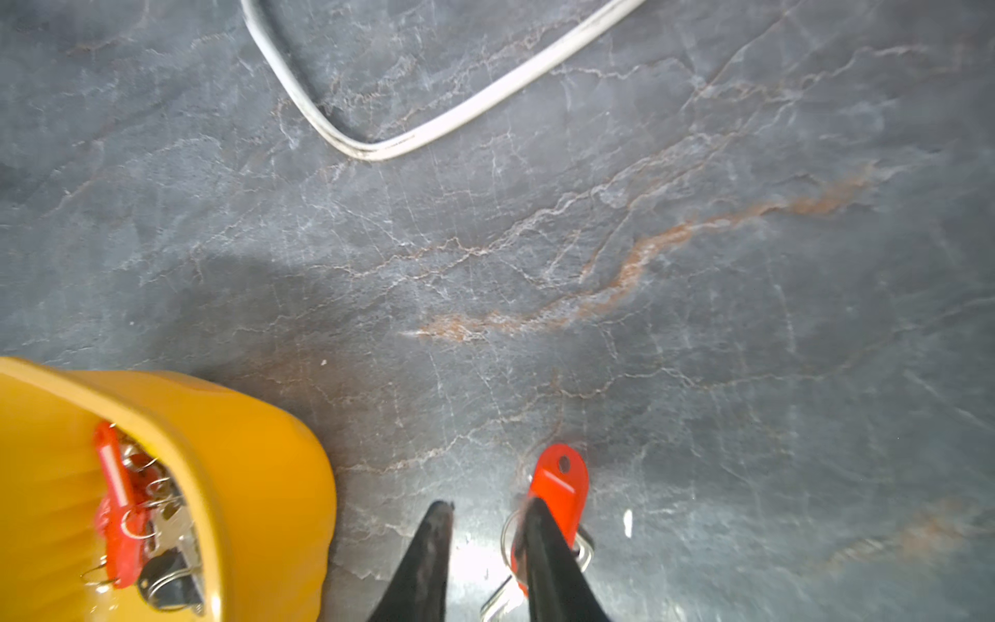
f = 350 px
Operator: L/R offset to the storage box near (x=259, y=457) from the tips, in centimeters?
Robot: 8.2 cm to the left
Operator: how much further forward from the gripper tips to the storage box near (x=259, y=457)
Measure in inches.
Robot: 1.0 in
